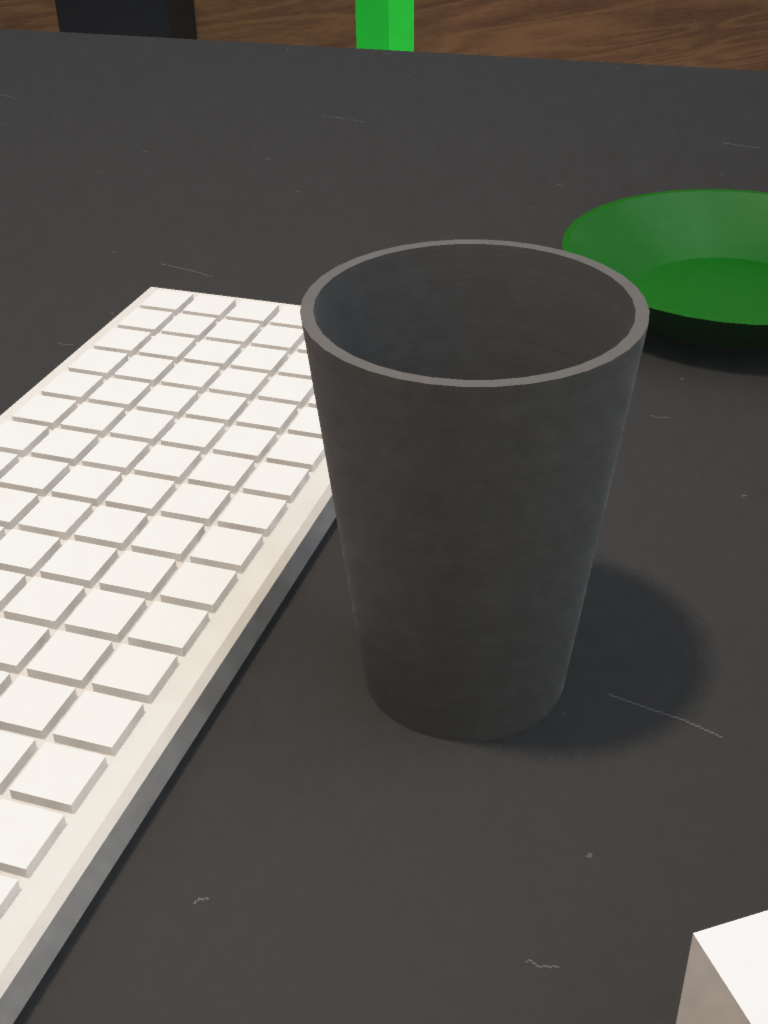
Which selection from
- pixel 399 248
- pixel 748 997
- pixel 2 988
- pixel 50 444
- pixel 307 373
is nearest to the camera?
pixel 748 997

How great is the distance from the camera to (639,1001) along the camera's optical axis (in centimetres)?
25.6

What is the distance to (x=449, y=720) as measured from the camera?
1.031 ft

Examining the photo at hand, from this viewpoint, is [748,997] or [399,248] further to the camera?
[399,248]

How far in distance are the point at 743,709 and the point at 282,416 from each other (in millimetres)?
184

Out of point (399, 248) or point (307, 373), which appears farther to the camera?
point (307, 373)

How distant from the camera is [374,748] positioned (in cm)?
31.7

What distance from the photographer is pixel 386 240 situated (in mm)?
602

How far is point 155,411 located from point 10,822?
0.617 ft

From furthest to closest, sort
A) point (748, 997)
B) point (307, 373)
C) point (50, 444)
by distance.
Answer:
point (307, 373) > point (50, 444) > point (748, 997)

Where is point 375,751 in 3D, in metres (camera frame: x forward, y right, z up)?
(0.316, -0.002, -0.061)

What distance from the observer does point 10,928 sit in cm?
25.7

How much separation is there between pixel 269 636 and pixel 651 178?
0.419 meters

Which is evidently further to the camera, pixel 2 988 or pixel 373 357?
pixel 373 357

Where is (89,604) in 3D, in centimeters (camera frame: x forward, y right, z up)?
(34.1, -8.1, -2.5)

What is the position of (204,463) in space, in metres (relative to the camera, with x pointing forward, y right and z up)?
(0.401, -0.058, 0.016)

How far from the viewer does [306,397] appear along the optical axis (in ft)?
1.444

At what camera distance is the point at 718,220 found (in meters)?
0.575

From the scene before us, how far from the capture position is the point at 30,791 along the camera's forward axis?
284 mm

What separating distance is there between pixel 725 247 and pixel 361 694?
13.11 inches

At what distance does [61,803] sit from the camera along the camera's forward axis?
281mm

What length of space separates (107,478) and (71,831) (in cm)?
14.4

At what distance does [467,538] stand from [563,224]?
14.90 inches
